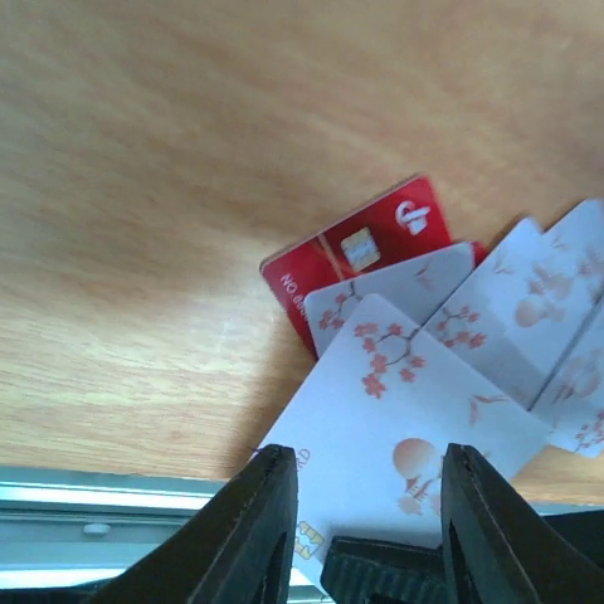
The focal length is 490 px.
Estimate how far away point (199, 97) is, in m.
0.111
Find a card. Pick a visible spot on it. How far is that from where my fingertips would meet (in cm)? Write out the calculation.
Where the fingertips would meet: pixel (369, 472), depth ≈ 9.5 cm
Card: pixel (371, 422), depth ≈ 14.9 cm
Ahead = object depth − fingertip depth = 14.9 − 9.5 = 5.4 cm
Right of the fingertips ≈ 0.1 cm
Down from the fingertips ≈ 0.4 cm
Total distance = √(ahead² + right² + down²) = √(5.4² + 0.1² + 0.4²) = 5.4 cm
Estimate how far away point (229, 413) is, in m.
0.147
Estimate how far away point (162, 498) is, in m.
0.165
